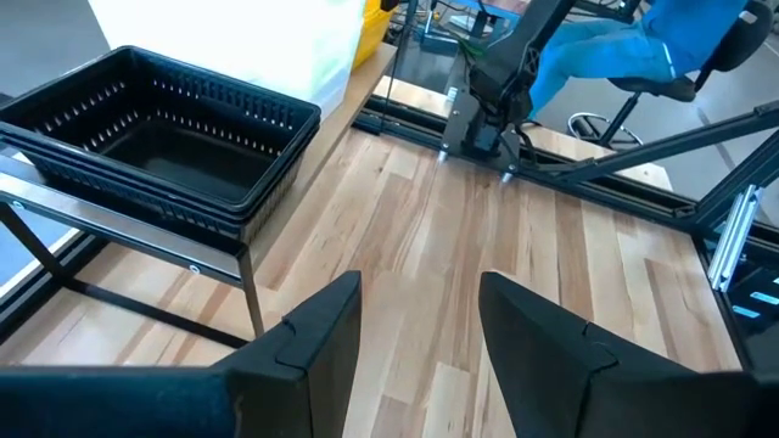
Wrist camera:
does the tool need to go right to center on the yellow basket seen at [377, 18]
Yes or no? No
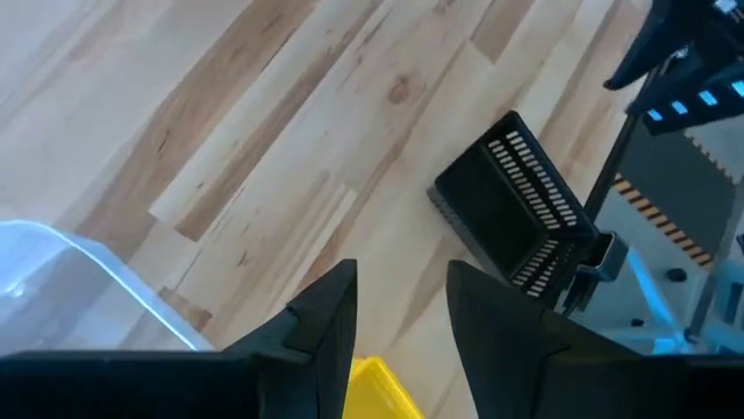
does the tool need to go right to center on the black basket seen at [505, 199]
Yes or no? Yes
